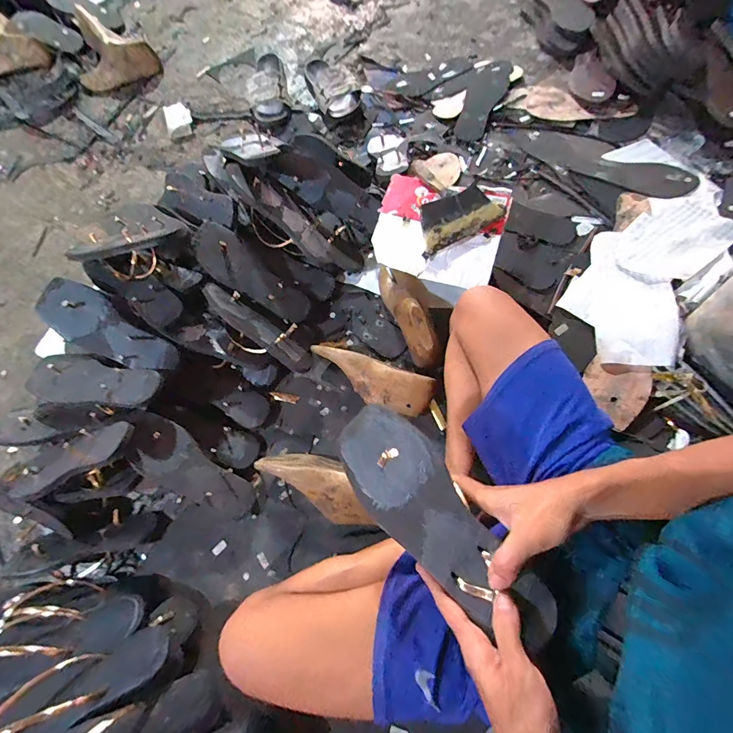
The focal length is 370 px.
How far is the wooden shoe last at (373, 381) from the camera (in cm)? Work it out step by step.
Endpoints: (310, 348), (435, 391)
Real size ≈ 23.7 cm
Size in pixels = sqrt((435 - 310)^2 + (391 - 348)^2) = 132 px
Depth = focal length * real size / size in pixels = 370 * 23.7 / 132 = 66.4 cm
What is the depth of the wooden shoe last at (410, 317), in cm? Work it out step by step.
Endpoints: (385, 266), (436, 369)
Real size ≈ 21.4 cm
Size in pixels = sqrt((436 - 385)^2 + (369 - 266)^2) = 115 px
Depth = focal length * real size / size in pixels = 370 * 21.4 / 115 = 68.9 cm
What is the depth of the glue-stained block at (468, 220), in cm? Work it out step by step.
Endpoints: (425, 245), (505, 206)
Real size ≈ 15.9 cm
Size in pixels = sqrt((505 - 425)^2 + (245 - 206)^2) = 89 px
Depth = focal length * real size / size in pixels = 370 * 15.9 / 89 = 66.1 cm
